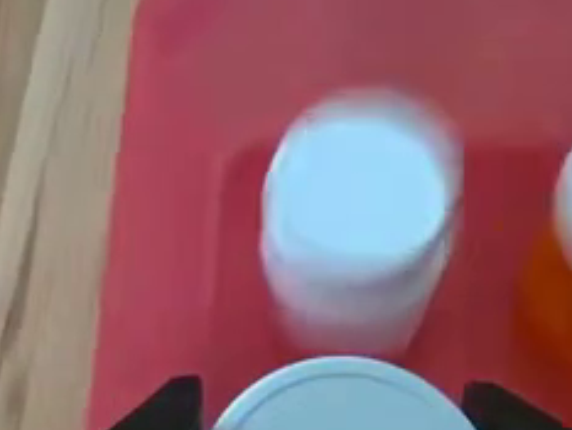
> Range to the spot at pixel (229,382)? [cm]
about 21.3 cm
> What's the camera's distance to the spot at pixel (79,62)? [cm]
about 25.8 cm
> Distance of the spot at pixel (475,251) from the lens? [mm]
about 224 mm
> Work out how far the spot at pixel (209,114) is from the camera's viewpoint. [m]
about 0.222 m
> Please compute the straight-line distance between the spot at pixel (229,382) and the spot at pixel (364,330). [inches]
about 2.2 in
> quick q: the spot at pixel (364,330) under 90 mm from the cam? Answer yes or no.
no
